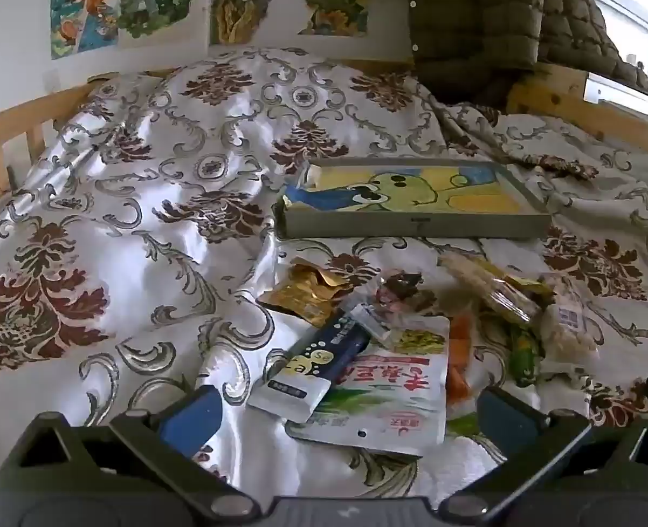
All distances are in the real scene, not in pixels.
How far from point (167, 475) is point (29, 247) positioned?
367mm

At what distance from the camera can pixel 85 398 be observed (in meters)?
0.22

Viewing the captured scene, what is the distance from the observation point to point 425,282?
1.392 feet

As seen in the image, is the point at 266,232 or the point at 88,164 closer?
the point at 266,232

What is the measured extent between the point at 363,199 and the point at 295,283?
275 mm

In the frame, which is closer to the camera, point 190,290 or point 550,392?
point 550,392

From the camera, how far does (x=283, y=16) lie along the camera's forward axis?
1152 millimetres

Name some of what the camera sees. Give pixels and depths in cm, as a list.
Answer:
- bedspread [129, 199]: 46.6 cm
- gold packet [307, 289]: 38.0 cm
- shallow grey tray [415, 228]: 48.9 cm
- olive quilted jacket [481, 5]: 83.2 cm

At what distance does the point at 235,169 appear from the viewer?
2.263 feet

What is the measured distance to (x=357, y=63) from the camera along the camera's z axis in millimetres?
1253

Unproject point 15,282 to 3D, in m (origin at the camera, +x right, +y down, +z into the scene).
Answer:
(-0.288, 0.011, 0.291)

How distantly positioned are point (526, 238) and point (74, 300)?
52.8 cm

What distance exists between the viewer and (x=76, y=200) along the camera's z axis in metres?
0.42

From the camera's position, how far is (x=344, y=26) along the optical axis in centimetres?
121.1

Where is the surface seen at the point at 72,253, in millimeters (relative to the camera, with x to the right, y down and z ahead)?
(-233, -13, 317)

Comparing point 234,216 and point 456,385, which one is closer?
point 456,385

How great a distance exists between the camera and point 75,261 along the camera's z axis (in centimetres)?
31.4

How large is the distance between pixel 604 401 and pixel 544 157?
0.53m
